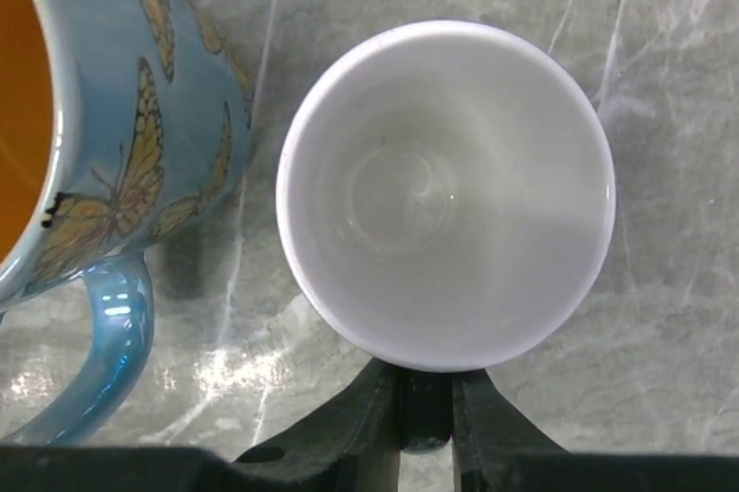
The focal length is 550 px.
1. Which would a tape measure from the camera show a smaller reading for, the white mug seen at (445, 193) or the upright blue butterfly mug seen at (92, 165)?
The upright blue butterfly mug.
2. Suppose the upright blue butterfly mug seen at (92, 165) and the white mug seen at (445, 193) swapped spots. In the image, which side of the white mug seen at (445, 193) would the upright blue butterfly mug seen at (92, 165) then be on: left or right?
Right.
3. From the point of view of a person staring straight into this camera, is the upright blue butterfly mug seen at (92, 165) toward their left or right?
Right.
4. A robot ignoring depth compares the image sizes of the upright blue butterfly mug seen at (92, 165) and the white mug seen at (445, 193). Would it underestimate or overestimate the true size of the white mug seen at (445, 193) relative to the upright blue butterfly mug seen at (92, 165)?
Underestimate.
